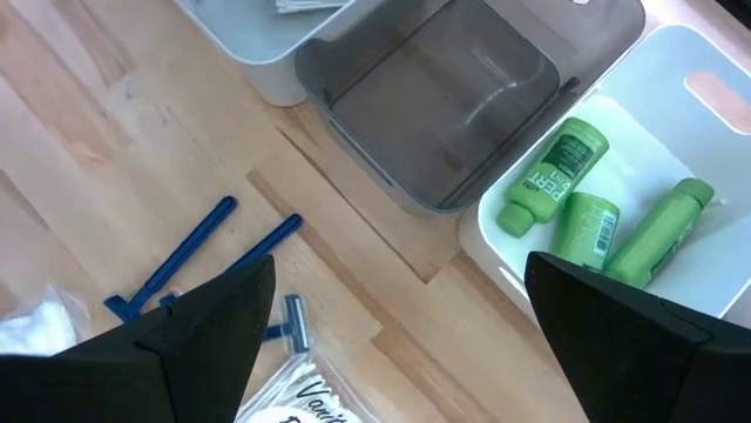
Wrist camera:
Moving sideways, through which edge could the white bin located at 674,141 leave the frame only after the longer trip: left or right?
left

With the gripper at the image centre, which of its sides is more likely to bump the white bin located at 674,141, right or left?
right

